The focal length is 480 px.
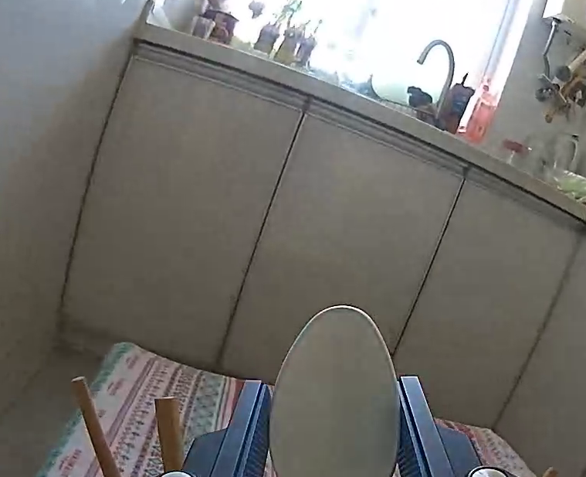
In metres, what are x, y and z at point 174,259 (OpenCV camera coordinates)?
(-0.262, 0.044, 1.032)

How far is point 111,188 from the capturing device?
988 millimetres

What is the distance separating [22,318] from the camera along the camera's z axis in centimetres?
78.4

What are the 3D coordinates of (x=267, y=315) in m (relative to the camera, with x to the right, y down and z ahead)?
(-0.059, 0.174, 1.076)

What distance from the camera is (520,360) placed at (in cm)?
117.5

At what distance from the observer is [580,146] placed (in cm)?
156.4

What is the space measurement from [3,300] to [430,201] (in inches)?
35.42

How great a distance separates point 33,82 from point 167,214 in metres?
0.484

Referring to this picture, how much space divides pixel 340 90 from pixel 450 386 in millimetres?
797

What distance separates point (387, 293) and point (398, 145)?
342 millimetres

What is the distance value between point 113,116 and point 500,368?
115.3 centimetres

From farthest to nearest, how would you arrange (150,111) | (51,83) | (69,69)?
(150,111), (69,69), (51,83)

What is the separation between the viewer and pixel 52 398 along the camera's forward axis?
2.822 feet

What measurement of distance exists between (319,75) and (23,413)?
4.370ft

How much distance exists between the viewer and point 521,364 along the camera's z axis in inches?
46.33

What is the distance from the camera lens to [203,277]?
104.5 cm

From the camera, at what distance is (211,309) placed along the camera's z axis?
3.481 feet

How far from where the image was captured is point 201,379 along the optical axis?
55.8cm

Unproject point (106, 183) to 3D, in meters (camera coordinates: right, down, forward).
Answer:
(-0.410, -0.123, 0.984)

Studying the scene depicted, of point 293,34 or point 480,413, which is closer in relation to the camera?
point 480,413

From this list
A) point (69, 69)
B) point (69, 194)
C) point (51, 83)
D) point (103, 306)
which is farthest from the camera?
point (103, 306)

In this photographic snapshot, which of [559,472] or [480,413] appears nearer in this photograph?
[559,472]

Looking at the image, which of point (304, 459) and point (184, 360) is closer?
point (304, 459)
